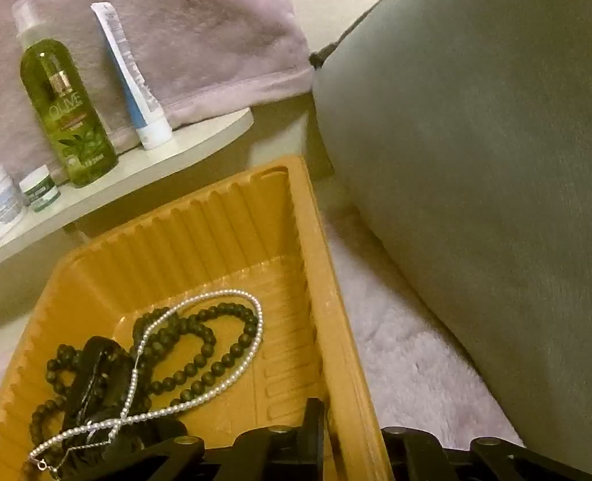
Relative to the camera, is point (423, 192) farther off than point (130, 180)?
No.
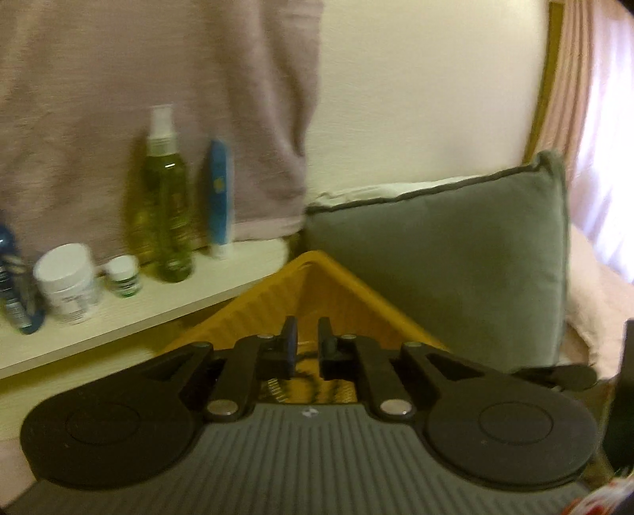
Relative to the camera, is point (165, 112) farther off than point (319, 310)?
No.
